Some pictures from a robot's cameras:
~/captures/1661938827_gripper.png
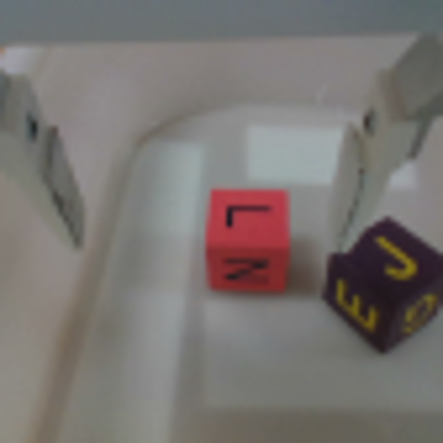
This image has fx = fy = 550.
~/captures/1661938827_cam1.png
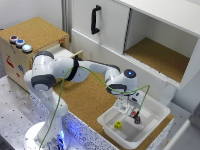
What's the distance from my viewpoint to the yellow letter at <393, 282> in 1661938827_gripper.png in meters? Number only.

0.216

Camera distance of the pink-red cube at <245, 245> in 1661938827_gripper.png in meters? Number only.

0.231

